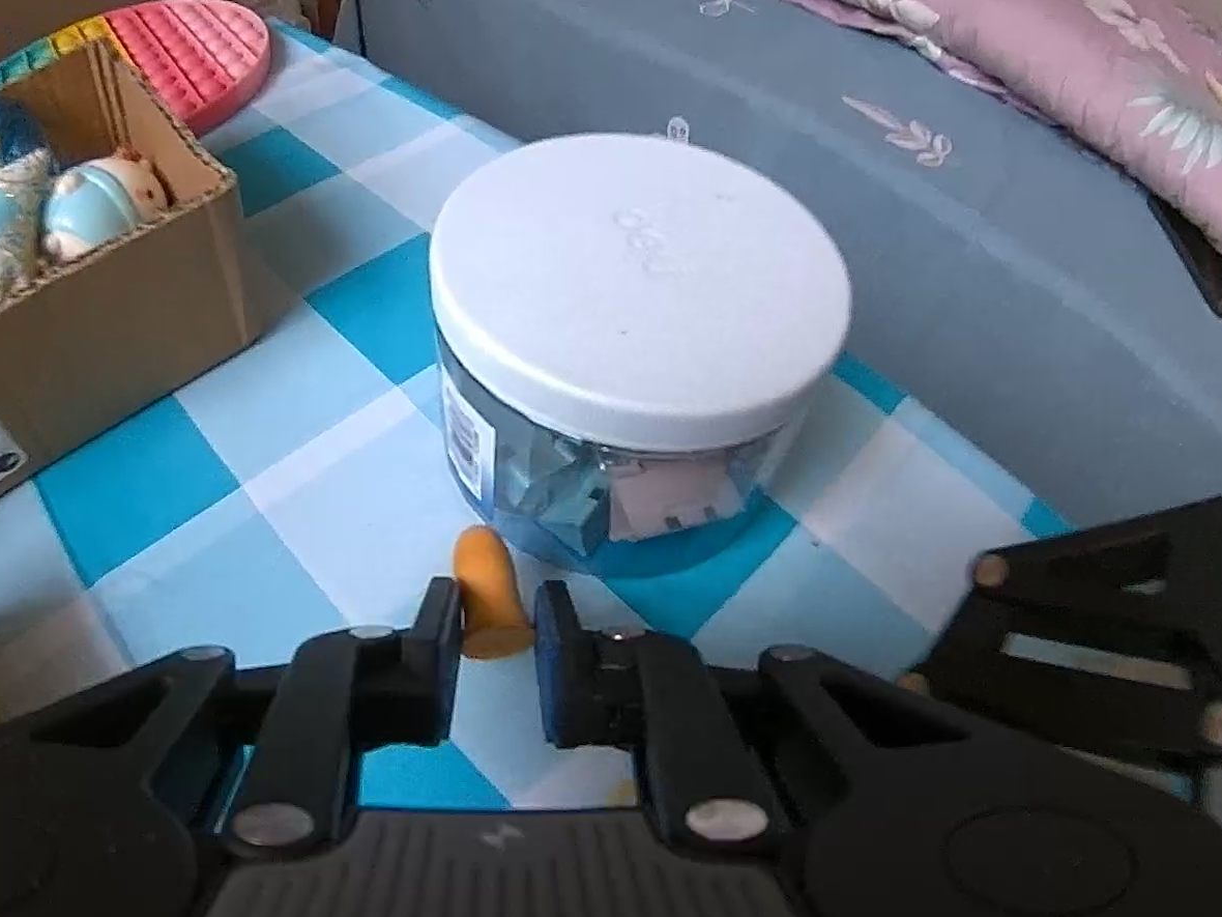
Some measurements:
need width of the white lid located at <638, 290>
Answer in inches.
3.7 inches
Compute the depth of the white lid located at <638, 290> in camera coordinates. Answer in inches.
6.4 inches
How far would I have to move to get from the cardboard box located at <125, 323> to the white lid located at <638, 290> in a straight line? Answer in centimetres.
14.0 centimetres
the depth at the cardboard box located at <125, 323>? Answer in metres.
0.200 metres
